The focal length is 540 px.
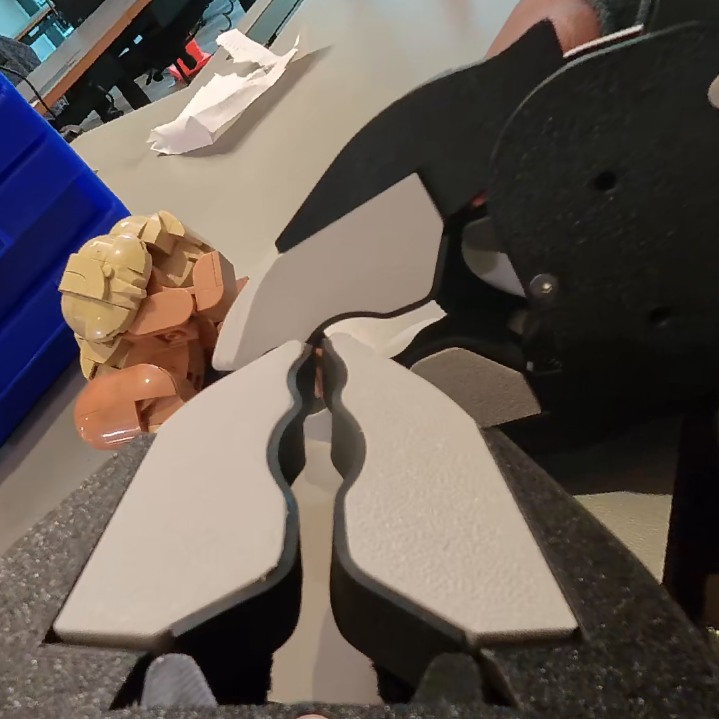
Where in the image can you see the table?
(370, 89)

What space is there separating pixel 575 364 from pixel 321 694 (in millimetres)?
114

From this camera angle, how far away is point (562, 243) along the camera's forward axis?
0.112 meters

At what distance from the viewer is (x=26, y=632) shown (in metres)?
0.059

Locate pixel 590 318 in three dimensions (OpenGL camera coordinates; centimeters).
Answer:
(4.8, 0.8, -11.8)

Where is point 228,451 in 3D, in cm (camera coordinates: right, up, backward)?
(-2.2, -1.6, -8.8)

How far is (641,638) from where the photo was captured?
64 millimetres

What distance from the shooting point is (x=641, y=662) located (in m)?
0.062

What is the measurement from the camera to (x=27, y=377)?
1.030 ft

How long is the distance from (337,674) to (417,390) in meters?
0.097

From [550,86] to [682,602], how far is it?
12.2 cm

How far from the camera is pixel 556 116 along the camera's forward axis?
101 mm

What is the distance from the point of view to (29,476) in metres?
0.283

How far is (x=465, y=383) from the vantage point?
141 mm
